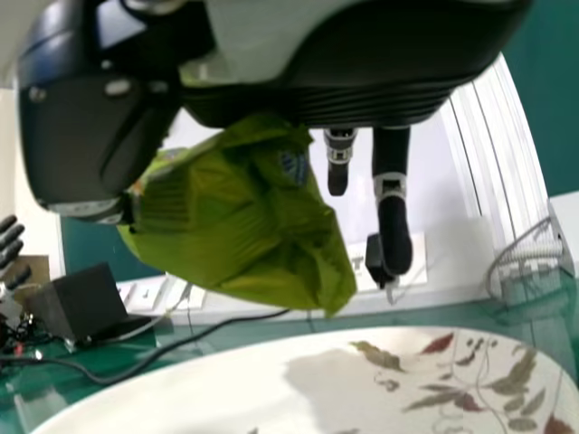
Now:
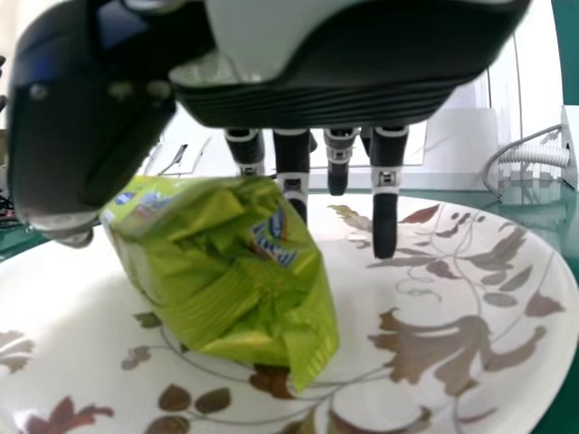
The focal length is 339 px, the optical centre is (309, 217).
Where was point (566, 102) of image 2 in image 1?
[550, 194]
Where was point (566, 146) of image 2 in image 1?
[558, 237]
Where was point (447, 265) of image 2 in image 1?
[472, 397]
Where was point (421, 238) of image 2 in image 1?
[443, 370]
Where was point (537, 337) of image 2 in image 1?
out of view
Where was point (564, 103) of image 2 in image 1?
[549, 196]
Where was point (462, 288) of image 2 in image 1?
[489, 420]
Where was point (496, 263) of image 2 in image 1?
[514, 387]
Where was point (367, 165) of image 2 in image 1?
[375, 291]
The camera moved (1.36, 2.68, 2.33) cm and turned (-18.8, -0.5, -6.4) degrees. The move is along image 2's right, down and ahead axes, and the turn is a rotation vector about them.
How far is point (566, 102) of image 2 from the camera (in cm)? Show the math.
Match in image 1: (550, 194)
Lens distortion: too large to triangulate
Depth ~ 35.5 cm
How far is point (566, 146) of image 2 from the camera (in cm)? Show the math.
Match in image 1: (558, 237)
Lens distortion: too large to triangulate
Depth ~ 34.1 cm
